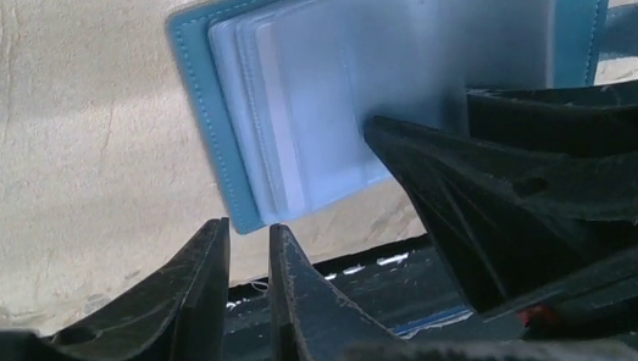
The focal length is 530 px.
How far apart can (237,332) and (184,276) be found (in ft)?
0.584

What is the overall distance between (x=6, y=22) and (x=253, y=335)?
18.9 cm

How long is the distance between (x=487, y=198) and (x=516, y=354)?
0.469ft

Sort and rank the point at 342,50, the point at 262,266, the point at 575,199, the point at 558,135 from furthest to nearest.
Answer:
the point at 262,266
the point at 342,50
the point at 558,135
the point at 575,199

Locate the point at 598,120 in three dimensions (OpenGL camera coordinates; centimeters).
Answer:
(7.9, 1.7, -15.4)

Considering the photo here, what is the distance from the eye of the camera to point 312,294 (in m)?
0.093

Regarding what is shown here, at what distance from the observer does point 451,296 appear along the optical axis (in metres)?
0.326

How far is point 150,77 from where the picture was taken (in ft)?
0.573

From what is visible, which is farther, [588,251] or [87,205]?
[87,205]

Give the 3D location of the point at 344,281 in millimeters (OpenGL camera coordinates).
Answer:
(12, -52, -278)

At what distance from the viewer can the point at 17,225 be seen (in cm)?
18.6

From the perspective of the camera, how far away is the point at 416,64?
0.197 m

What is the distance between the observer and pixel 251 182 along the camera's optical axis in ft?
0.693

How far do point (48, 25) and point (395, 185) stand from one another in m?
0.168

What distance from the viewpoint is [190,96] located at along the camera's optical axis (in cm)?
18.5

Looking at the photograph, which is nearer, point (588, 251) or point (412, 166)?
point (588, 251)

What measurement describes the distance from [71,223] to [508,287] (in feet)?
0.517

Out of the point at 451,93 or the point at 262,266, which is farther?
the point at 262,266

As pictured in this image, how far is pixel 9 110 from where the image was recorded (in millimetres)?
161

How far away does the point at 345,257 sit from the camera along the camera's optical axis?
27.3 centimetres

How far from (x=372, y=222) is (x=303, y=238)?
3.7 cm

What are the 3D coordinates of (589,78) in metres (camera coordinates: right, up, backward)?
(0.127, 0.048, -0.254)

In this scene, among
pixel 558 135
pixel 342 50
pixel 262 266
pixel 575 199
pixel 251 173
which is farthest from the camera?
pixel 262 266
